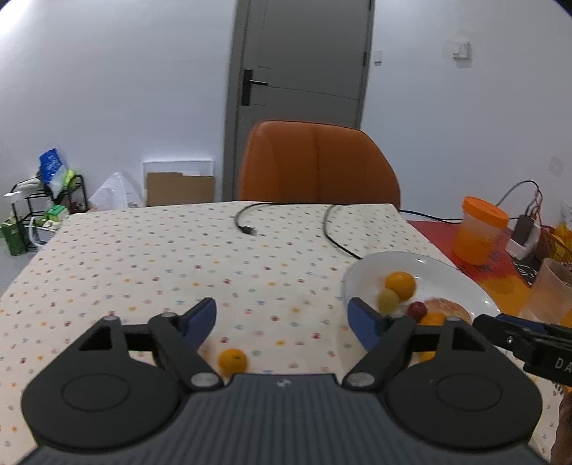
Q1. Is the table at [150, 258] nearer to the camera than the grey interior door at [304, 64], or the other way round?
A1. The table, I think.

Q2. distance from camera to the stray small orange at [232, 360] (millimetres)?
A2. About 195 mm.

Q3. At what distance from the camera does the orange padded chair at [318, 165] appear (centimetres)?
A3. 68.8 cm or so.

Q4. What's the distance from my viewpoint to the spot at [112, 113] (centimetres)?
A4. 127.0 cm from the camera.

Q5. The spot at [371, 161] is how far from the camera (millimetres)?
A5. About 705 mm from the camera.

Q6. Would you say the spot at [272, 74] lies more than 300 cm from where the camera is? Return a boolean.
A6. False

